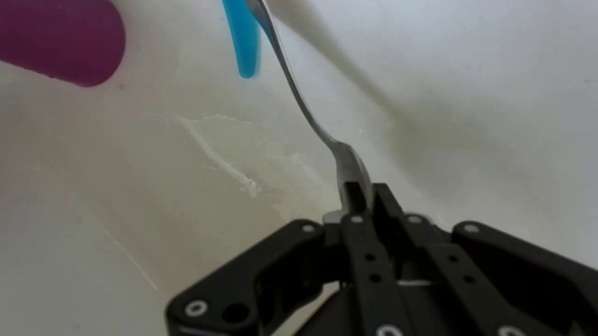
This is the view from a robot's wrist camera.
Input: From where the camera stands, is the spot at pixel (277, 24) or the spot at pixel (496, 76) closer? Reply in plain English.
Output: From the camera's viewpoint, the closer of the spot at pixel (277, 24) and the spot at pixel (496, 76) is the spot at pixel (496, 76).
Input: Which is further into the scene, the spot at pixel (74, 113) or the spot at pixel (473, 142)? Reply in plain English.
Output: Out of the spot at pixel (74, 113) and the spot at pixel (473, 142), the one further from the camera is the spot at pixel (74, 113).
Input: Could you work out the distance between the spot at pixel (473, 142) and the spot at pixel (200, 58)? Give it in centimetres. Reply in plain English.
Output: The 3D distance between the spot at pixel (473, 142) and the spot at pixel (200, 58) comes to 20.3 cm.
Input: What's the distance to the spot at pixel (200, 58) from the camera position? Give it in centimetres. Reply in plain English.
Output: The distance from the camera to the spot at pixel (200, 58) is 26.3 cm.
Input: Tell me the distance from the viewpoint to the spot at pixel (475, 52). Give it in centimetres. Reply in plain English.
Output: The spot at pixel (475, 52) is at a depth of 21.0 cm.
Input: Checking: how far is the spot at pixel (474, 198) from the spot at pixel (475, 52)? Give it in centimetres. Reply in plain English.
Output: In the real scene, the spot at pixel (474, 198) and the spot at pixel (475, 52) are separated by 9.1 cm, point to point.
